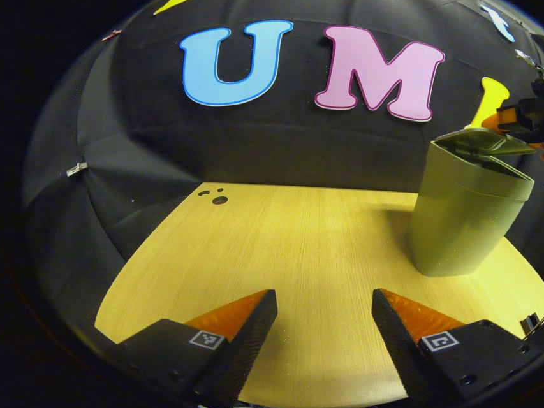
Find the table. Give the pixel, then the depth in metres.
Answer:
(295, 248), 0.466 metres

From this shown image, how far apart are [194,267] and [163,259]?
9.6 centimetres

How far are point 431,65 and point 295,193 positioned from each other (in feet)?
2.133

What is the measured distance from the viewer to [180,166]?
0.733m

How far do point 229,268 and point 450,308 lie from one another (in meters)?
0.471

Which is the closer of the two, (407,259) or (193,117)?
(407,259)

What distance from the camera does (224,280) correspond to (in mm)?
386

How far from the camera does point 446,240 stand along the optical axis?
0.256 meters

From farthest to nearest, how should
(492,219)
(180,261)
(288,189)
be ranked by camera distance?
1. (288,189)
2. (180,261)
3. (492,219)

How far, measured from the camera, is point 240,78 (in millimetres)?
467

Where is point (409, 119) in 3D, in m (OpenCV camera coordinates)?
(0.375, -0.282, 0.437)

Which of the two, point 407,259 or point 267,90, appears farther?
point 267,90

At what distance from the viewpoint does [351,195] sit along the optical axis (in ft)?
2.210

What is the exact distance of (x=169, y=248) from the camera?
47.5cm

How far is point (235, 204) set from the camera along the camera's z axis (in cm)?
65.3

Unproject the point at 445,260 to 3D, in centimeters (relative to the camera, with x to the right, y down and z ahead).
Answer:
(32.4, 12.9, 27.3)

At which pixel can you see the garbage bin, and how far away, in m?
(461, 222), 0.220 m

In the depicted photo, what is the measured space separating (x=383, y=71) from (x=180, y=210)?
77.0 cm

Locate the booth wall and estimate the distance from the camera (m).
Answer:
[295,146], 0.599 m

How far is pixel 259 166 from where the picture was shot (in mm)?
678
